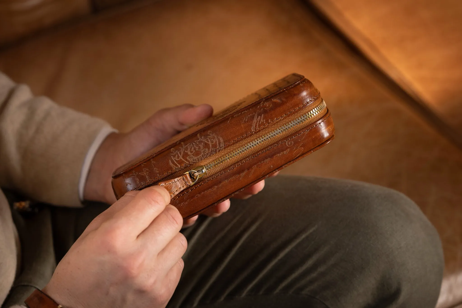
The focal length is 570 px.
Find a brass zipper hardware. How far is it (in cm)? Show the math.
Location: (257, 142)
Edge pixels: (190, 177), (325, 108)
Size in the image = sqrt((325 - 190)^2 + (177 - 108)^2) = 152 px
True size ≈ 12.1 cm
Depth = focal length * true size / size in the image = 570 * 12.1 / 152 = 45.4 cm
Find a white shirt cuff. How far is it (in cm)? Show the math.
Location: (90, 157)
Edge pixels: (78, 197), (106, 126)
Size in the image = sqrt((106 - 78)^2 + (197 - 126)^2) = 76 px
True size ≈ 7.8 cm
Depth = focal length * true size / size in the image = 570 * 7.8 / 76 = 58.5 cm
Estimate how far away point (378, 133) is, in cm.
73.5
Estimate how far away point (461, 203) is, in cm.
65.5
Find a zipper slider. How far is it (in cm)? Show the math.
Location: (183, 181)
Edge pixels: (166, 189), (206, 169)
Size in the image = sqrt((206 - 166)^2 + (189 - 169)^2) = 45 px
True size ≈ 3.6 cm
Depth = focal length * true size / size in the image = 570 * 3.6 / 45 = 45.6 cm
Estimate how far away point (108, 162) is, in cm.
59.1
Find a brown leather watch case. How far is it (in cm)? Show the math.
Location: (234, 147)
Edge pixels: (118, 197), (324, 104)
Size in the image = sqrt((324 - 118)^2 + (197 - 104)^2) = 226 px
True size ≈ 18.2 cm
Depth = focal length * true size / size in the image = 570 * 18.2 / 226 = 45.9 cm
